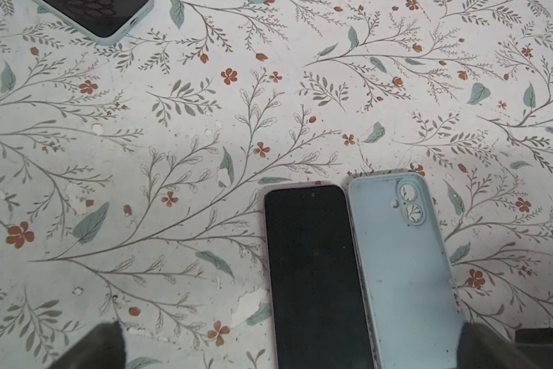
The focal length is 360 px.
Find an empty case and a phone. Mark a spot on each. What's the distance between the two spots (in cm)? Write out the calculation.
Empty case: at (405, 281), depth ≈ 29.5 cm
Phone: at (316, 297), depth ≈ 27.5 cm
Offset in the image plane ≈ 7.4 cm
Depth offset = 29.5 − 27.5 = 2.0 cm
Distance = √(offset in the image plane² + depth offset²) = √(7.4² + 2.0²) = 7.7 cm
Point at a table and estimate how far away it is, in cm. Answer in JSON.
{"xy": [30, 153], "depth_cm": 29.7}
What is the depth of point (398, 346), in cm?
27.5
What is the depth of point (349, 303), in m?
0.276
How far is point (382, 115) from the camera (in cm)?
35.9
